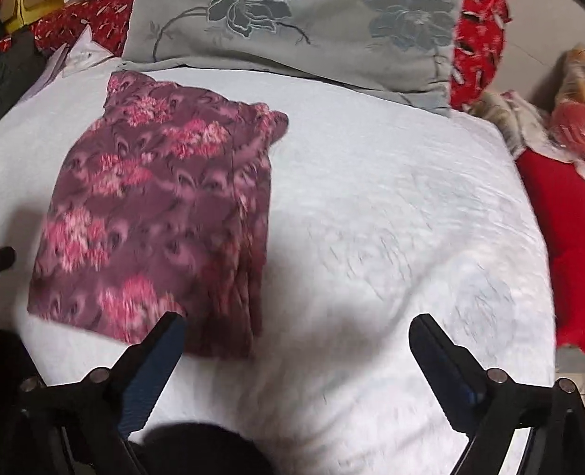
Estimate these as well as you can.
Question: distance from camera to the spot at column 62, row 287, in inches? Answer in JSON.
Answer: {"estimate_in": 6.8}

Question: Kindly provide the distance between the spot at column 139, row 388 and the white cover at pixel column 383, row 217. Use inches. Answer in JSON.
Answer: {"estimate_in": 9.9}

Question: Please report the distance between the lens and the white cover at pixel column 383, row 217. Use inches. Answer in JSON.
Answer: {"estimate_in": 10.6}

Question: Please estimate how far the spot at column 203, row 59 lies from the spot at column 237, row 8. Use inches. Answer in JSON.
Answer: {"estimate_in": 4.5}

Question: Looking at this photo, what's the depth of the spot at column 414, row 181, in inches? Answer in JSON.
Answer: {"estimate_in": 12.0}

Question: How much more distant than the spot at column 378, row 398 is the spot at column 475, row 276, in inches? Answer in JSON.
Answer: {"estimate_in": 2.2}

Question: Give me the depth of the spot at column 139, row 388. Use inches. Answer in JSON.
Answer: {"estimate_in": 2.7}

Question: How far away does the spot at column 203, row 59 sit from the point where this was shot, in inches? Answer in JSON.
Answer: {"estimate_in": 17.1}

